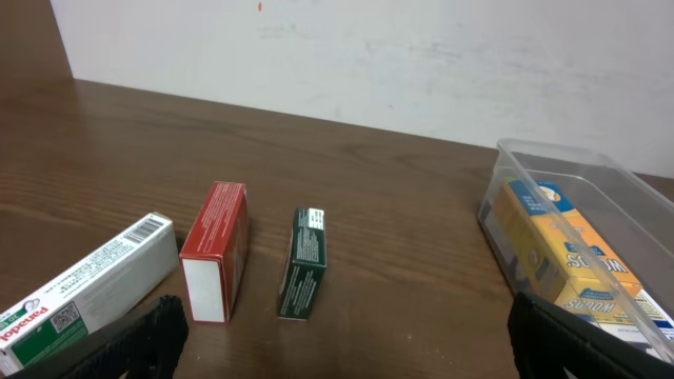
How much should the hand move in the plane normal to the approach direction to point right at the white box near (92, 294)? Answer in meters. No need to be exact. It's 0.16 m left and 0.08 m down.
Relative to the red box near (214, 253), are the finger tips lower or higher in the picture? The finger tips are lower in the picture.
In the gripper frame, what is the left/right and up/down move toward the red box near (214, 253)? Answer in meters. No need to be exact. The gripper should go 0.08 m left and 0.06 m down.
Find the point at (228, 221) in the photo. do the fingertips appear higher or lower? In the photo, the fingertips appear lower than the point at (228, 221).
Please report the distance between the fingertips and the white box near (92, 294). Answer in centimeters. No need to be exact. About 20 cm from the white box near (92, 294).
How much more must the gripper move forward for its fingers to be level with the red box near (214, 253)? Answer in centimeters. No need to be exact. I'd say 11 cm.
